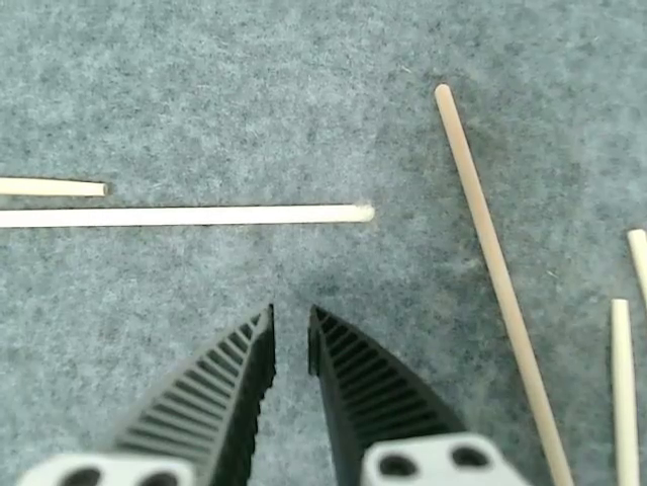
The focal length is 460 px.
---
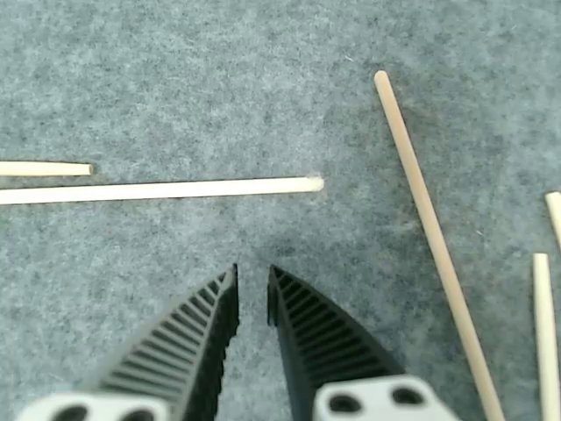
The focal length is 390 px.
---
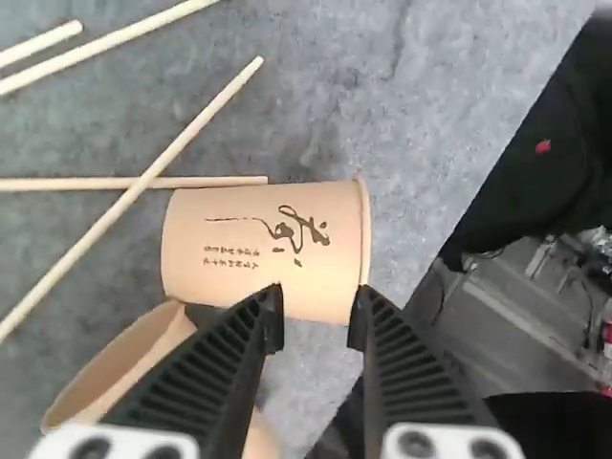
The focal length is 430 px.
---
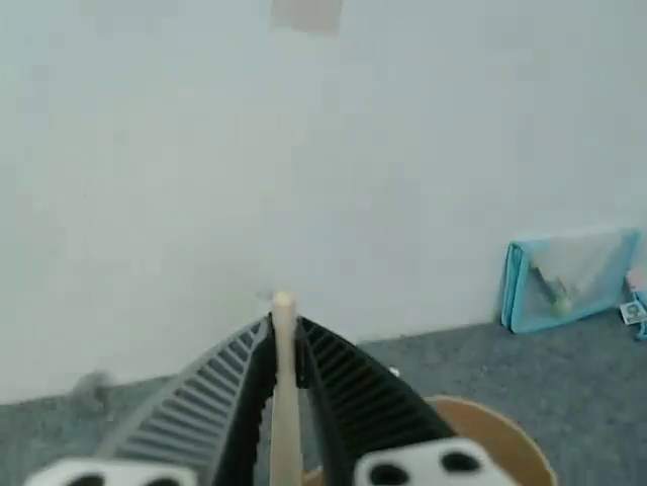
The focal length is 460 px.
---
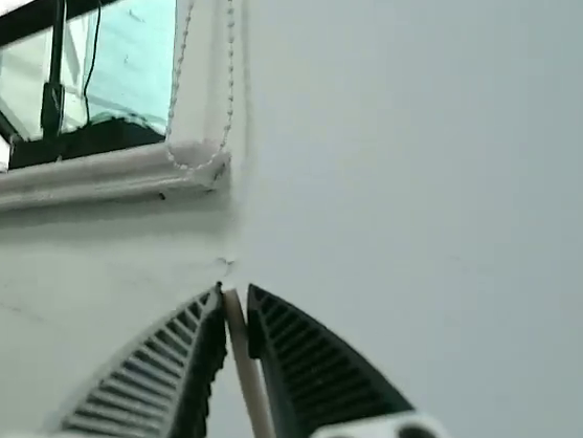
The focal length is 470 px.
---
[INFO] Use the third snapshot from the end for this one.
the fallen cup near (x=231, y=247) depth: 0.181 m
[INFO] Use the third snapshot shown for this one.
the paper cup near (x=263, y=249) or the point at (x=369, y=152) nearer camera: The paper cup near (x=263, y=249)
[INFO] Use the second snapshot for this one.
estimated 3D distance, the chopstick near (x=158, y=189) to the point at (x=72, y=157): 0.043 m
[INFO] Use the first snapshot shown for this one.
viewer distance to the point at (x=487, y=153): 0.185 m
